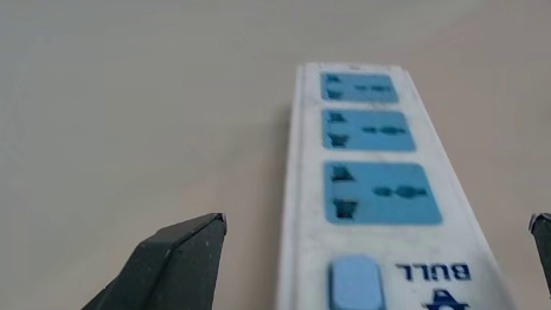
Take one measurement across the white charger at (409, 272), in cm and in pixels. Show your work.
Physical span ≈ 5.3 cm
Edge pixels: (280, 264), (502, 279)
Span in the image = sqrt((502 - 280)^2 + (279 - 264)^2) = 223 px
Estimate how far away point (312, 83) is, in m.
0.201
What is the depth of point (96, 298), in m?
0.066
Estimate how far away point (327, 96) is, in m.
0.192
